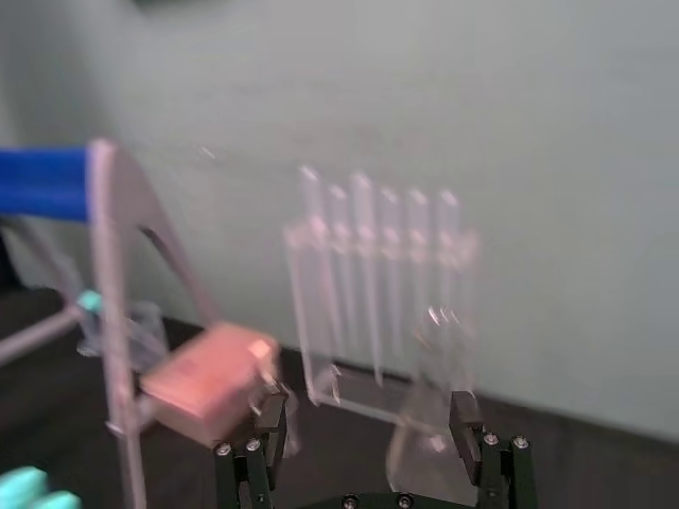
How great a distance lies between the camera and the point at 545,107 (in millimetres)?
526

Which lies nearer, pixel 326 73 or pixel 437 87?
pixel 437 87

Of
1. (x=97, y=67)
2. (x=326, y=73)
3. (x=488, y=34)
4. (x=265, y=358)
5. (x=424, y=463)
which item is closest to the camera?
(x=424, y=463)

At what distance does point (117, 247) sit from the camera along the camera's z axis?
0.375 meters

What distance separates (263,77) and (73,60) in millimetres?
497

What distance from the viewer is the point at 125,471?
37.8cm

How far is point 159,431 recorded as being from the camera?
420 millimetres

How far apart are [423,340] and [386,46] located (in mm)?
471

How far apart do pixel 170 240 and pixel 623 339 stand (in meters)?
0.614

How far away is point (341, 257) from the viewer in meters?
0.384

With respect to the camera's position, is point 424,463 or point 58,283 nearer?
point 424,463

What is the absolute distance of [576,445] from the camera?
360 mm

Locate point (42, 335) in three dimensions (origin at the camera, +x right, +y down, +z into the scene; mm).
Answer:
(-429, 106, 591)

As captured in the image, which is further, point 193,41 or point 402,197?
point 193,41

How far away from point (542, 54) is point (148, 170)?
30.94 inches

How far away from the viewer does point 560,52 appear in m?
0.497

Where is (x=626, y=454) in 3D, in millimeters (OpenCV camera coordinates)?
(238, 162, 348)

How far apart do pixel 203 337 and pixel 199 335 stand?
4.49 inches

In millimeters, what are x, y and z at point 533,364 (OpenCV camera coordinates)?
(304, 165, 666)

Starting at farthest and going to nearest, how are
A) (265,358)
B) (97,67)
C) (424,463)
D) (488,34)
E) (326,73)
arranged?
(97,67) → (326,73) → (488,34) → (265,358) → (424,463)

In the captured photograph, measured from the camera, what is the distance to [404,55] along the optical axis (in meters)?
0.580

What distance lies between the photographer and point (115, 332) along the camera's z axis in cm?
38.8

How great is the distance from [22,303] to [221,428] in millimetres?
536
